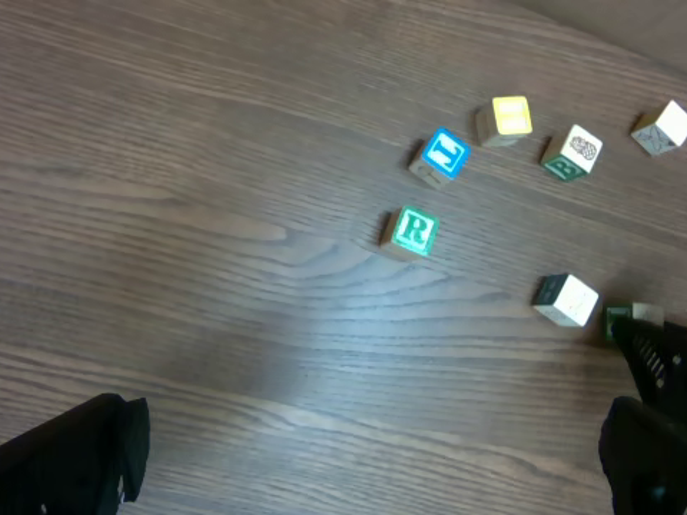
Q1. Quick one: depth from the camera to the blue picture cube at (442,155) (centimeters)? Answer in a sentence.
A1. Measured from the camera, the blue picture cube at (442,155) is 34.3cm away.

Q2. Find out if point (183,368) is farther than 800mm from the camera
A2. no

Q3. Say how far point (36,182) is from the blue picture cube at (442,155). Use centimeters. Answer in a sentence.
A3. The estimated distance from the blue picture cube at (442,155) to point (36,182) is 28.5cm.

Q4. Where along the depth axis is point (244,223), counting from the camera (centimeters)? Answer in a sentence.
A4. From where the picture was taken, point (244,223) is about 34.1cm away.

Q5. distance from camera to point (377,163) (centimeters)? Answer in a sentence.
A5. Seen from the camera, point (377,163) lies at a depth of 36.7cm.

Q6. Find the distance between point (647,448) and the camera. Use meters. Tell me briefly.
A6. The range from the camera to point (647,448) is 0.075m.

